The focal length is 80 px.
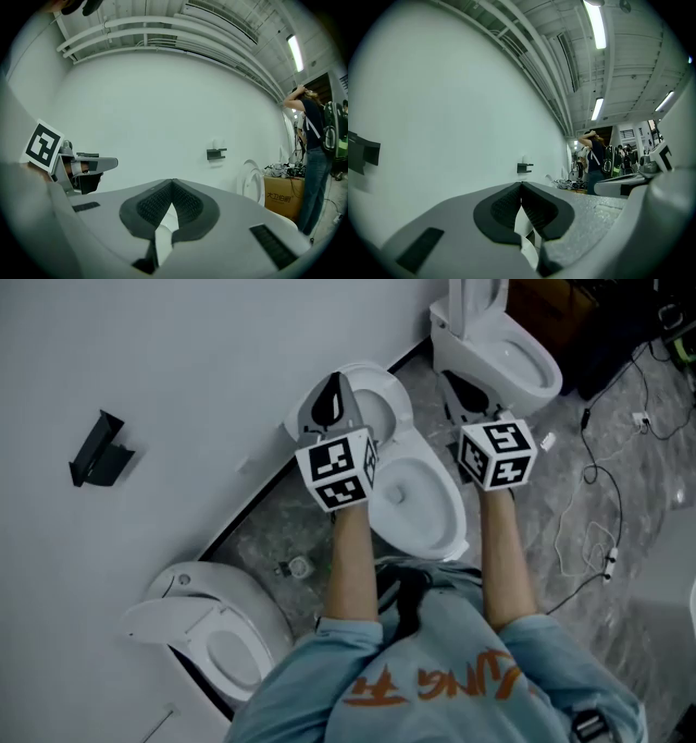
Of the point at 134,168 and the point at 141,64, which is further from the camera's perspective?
the point at 141,64

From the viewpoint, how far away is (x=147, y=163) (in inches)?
25.05

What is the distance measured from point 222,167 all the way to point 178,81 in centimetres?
106.5

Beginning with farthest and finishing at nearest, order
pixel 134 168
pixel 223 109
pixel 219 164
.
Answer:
pixel 223 109, pixel 219 164, pixel 134 168

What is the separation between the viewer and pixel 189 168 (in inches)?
27.12

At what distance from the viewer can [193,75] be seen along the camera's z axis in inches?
36.30

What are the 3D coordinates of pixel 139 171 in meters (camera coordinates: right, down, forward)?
(-0.272, 0.269, 0.612)

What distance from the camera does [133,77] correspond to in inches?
30.15

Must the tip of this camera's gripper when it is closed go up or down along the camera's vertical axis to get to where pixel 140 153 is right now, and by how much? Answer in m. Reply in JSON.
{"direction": "down", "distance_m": 0.072}

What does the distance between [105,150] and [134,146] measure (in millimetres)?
264

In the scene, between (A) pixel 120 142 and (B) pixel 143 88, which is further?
(B) pixel 143 88

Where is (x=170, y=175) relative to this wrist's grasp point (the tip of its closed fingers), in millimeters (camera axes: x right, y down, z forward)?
(-11, 260, 544)

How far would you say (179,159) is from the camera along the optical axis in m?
0.690

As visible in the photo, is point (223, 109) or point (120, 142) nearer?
point (120, 142)

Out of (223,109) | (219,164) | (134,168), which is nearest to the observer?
(134,168)

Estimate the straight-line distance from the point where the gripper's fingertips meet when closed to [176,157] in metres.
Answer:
0.592

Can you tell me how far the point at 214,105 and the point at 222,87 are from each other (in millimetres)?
418

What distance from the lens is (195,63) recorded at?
1.004 m

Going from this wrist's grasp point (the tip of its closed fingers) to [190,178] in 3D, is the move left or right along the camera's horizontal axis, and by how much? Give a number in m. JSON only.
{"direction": "right", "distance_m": 0.161}

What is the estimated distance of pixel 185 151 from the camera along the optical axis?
0.714m

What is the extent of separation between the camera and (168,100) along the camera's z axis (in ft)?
2.552

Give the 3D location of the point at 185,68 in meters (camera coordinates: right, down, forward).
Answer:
(0.174, -0.964, 0.932)

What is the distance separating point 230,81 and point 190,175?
1.612m

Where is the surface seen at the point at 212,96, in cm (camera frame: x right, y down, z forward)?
(48.7, -51.5, 90.4)

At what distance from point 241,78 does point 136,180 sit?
247.2cm

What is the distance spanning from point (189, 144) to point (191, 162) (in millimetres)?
161

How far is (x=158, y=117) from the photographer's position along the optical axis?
72.6cm
